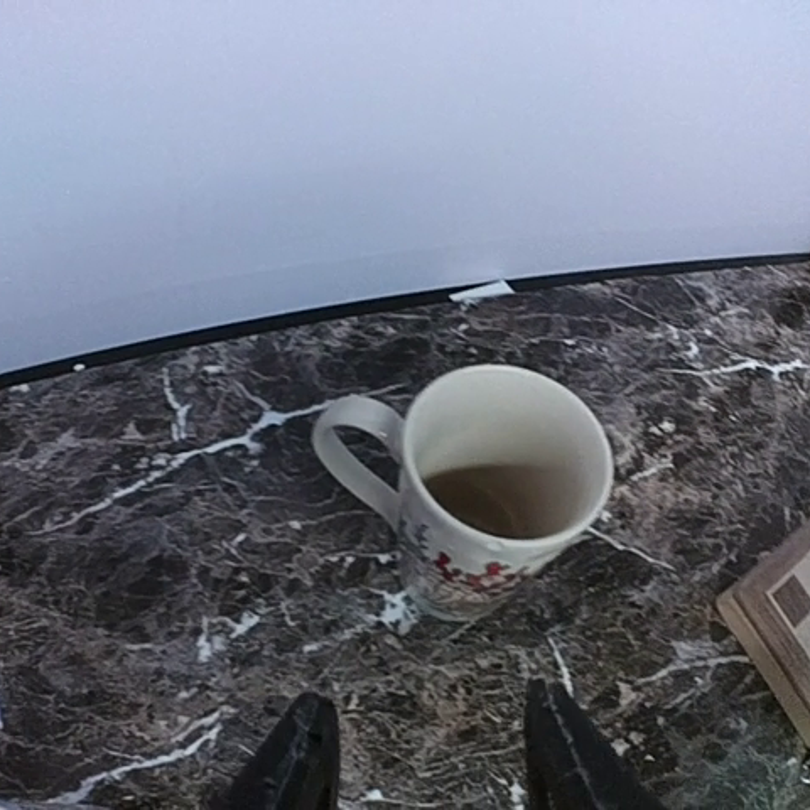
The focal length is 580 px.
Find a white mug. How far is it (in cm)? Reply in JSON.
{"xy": [525, 451], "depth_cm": 29.4}
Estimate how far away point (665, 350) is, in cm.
49.8
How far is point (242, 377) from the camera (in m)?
0.425
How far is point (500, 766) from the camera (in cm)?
28.1
